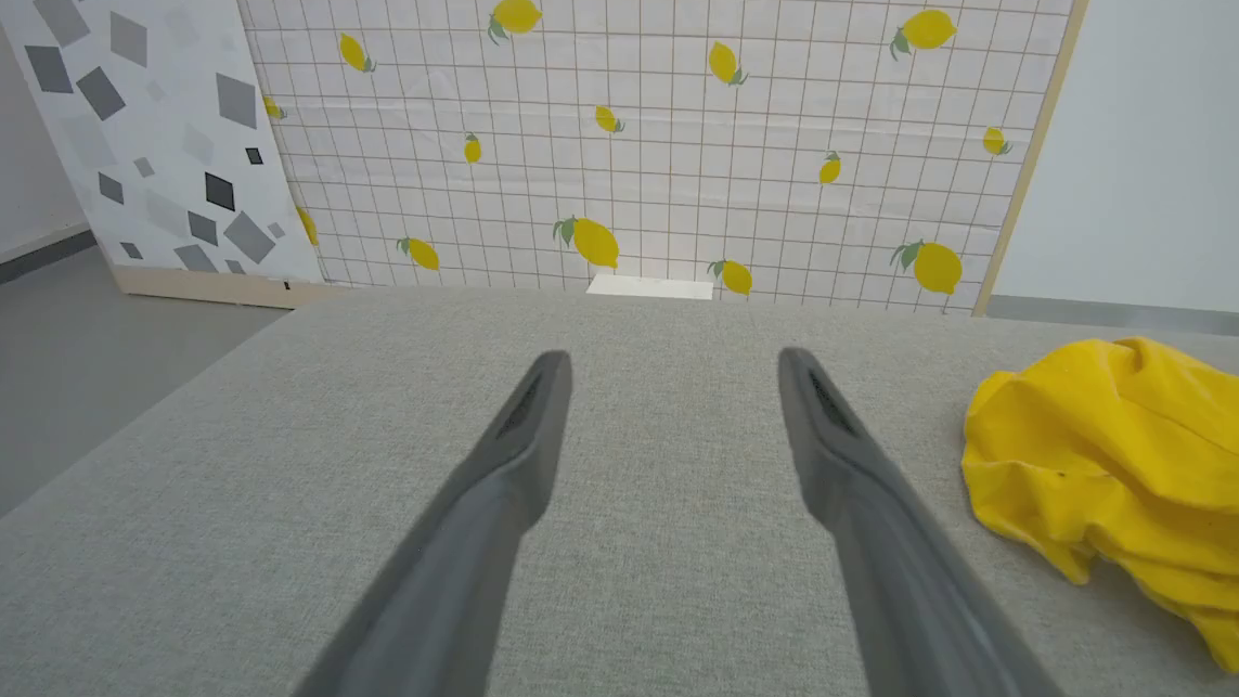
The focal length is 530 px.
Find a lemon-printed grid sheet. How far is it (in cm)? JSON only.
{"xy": [765, 124], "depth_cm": 79.8}
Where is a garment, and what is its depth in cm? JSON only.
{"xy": [1150, 463], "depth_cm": 19.7}
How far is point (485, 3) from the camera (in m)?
0.764
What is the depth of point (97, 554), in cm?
22.0
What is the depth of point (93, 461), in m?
0.279
